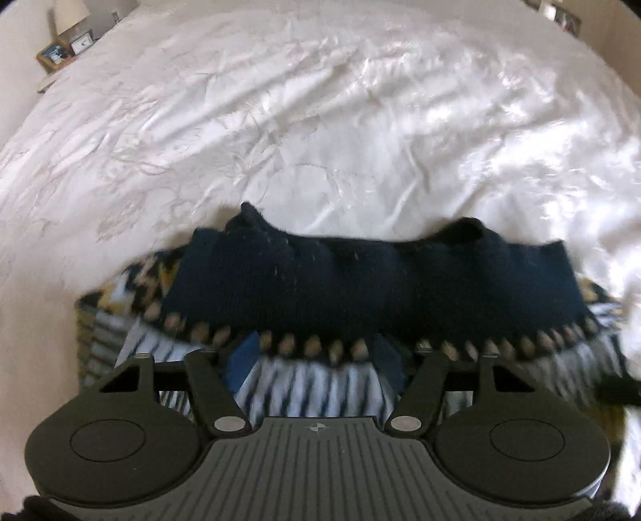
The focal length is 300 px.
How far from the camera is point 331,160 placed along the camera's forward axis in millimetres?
233

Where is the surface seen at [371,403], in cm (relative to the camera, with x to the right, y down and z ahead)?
(3.0, 7.2, 14.5)

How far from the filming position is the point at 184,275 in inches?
6.91

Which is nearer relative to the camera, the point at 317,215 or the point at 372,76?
the point at 317,215

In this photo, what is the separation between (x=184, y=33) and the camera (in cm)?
43.9

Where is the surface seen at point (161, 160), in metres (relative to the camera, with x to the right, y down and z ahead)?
(-0.150, -0.105, 0.246)

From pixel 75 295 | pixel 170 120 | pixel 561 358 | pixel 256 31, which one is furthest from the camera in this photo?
pixel 256 31

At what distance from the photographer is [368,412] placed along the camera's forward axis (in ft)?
0.469

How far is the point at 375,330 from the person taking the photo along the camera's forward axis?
161mm

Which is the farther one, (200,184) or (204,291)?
(200,184)

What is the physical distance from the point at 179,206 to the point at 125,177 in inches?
3.63

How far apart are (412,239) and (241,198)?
13.0 centimetres

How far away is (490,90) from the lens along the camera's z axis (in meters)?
0.281

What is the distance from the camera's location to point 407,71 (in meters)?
0.295

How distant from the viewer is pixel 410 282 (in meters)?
0.168

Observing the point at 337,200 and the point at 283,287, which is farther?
the point at 337,200

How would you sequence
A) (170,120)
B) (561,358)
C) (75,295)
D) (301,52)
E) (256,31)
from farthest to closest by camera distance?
(256,31) > (301,52) > (170,120) > (75,295) > (561,358)

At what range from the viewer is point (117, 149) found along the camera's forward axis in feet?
0.865

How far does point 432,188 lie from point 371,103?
0.389 ft

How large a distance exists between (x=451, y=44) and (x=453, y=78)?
154mm

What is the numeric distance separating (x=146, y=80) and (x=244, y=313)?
16.94 inches

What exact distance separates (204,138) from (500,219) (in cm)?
27.6

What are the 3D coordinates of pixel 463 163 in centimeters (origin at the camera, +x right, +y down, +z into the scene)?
(12.8, -9.1, 22.4)
